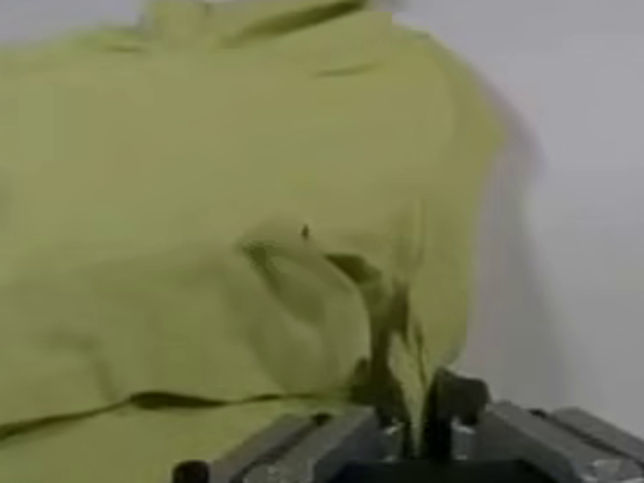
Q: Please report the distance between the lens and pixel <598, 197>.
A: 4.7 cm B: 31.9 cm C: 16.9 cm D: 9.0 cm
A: B
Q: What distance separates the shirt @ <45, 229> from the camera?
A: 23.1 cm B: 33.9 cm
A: B
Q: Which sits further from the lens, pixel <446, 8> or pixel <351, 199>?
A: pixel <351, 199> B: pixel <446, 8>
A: B
